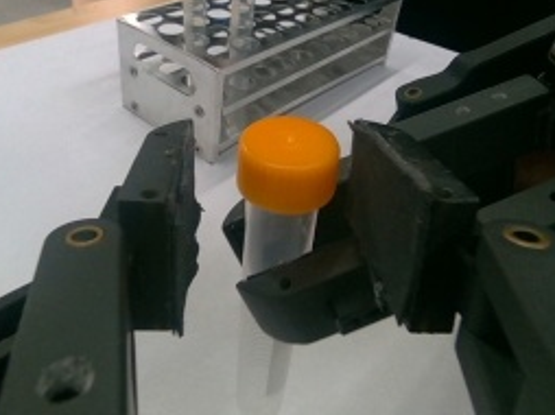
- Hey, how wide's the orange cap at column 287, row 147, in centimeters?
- 1.9 cm
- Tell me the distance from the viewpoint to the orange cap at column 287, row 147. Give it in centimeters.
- 9.6 cm
